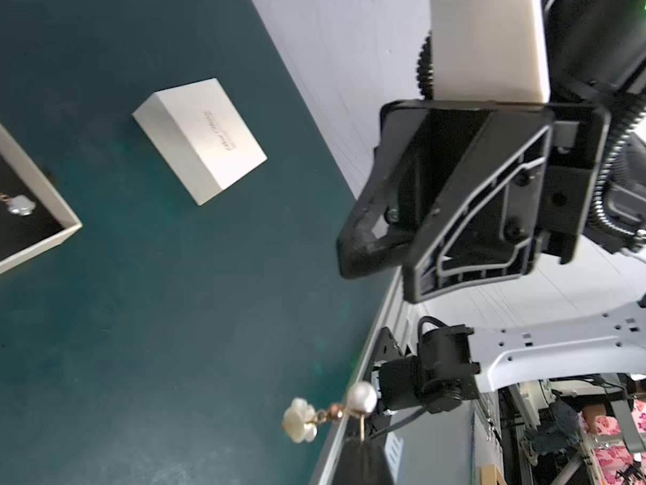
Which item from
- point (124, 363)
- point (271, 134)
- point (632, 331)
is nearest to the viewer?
point (124, 363)

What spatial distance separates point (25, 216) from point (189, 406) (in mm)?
156

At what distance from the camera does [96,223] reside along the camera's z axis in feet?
0.906

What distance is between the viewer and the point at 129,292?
10.84 inches

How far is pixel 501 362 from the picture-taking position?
400 mm

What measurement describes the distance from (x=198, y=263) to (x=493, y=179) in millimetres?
273

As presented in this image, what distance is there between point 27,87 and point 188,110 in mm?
108

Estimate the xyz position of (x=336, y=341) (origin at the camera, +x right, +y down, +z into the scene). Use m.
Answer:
(0.020, 0.119, 0.455)

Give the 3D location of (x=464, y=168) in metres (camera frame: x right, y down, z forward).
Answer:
(0.052, -0.025, 0.126)

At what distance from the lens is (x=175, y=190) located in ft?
1.126

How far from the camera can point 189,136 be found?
0.333 m

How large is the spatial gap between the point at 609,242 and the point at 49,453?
35.0 centimetres

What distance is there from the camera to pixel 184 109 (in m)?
0.338

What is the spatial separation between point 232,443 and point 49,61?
30.4 centimetres

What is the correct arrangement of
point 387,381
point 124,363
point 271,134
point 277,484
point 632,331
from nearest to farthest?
point 124,363, point 277,484, point 632,331, point 387,381, point 271,134

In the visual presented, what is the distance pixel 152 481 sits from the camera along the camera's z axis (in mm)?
241

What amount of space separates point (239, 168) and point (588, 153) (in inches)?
11.92

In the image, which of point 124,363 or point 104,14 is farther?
point 104,14

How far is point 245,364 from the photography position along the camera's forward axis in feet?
1.093

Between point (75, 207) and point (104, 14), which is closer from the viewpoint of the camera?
point (75, 207)

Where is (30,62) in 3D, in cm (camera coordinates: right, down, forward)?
(-20.4, -11.8, 28.3)

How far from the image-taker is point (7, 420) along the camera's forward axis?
0.202m

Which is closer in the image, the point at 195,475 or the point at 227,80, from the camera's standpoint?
the point at 195,475
